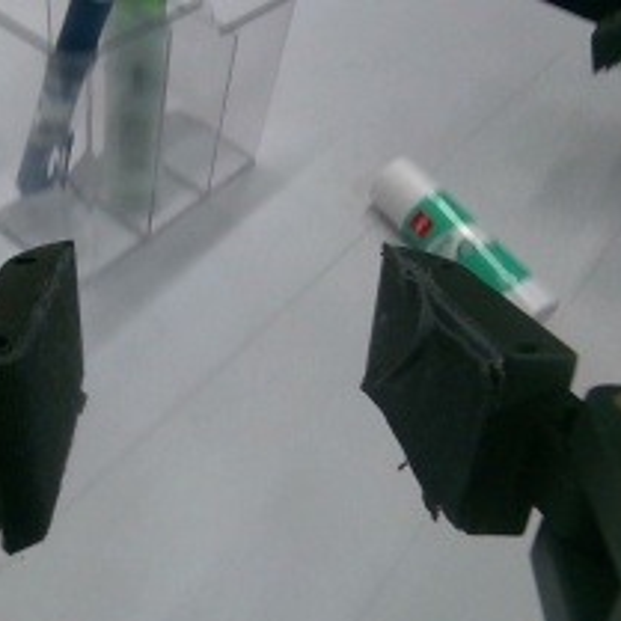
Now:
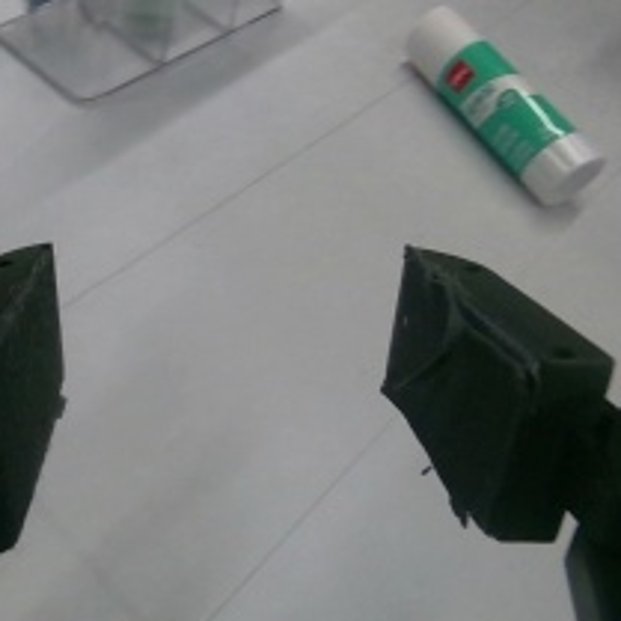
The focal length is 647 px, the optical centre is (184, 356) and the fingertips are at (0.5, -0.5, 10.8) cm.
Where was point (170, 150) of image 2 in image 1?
[161, 323]
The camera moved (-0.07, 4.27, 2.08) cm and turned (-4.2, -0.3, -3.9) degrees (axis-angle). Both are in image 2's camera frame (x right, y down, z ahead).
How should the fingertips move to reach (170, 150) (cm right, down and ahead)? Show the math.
Match in image 1: (161, 323)
Lens distortion: small
With the camera's turn undone = (161, 323) rotated by (4.2, 0.3, 3.9) degrees = (168, 274)
Parallax in y = 274 - 150 = 124 px
Pixels from centre = 274 - 356 = -82 px
Depth = (focal length × move down - pixels from centre × move ahead) / parallax = (647 × 4.27 - (-82) × 2.08) / 124 = (2762.69 - (-170.56)) / 124 = 2933.25 / 124 = 23.7 cm
Right of the camera = (x - centre x) × depth / focal length = (170 - 184) × 23.7 / 647 = -0.5 cm
Down from the camera = (y - centre y) × depth / focal length = (150 - 356) × 23.7 / 647 = -7.5 cm
From the fingertips = (right, down, depth) - fingertips = (-0.5, -7.5, 23.7) - (0.5, -0.5, 10.8) = (-1.0, -7.0, 12.9) cm
Between the fingers? no
